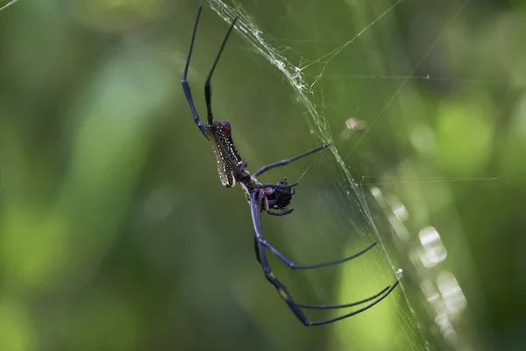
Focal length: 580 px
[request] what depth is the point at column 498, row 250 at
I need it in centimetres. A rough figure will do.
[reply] Roughly 17 centimetres from the viewpoint.
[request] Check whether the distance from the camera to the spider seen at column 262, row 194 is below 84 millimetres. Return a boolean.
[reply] False
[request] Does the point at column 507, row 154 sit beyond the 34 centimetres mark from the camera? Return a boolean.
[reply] False
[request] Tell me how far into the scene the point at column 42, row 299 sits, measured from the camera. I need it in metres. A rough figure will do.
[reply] That's 0.20 metres.
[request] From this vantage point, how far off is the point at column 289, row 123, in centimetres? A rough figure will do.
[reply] About 20 centimetres from the camera.
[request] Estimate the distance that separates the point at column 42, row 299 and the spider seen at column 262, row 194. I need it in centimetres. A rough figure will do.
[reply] Straight line: 9 centimetres.
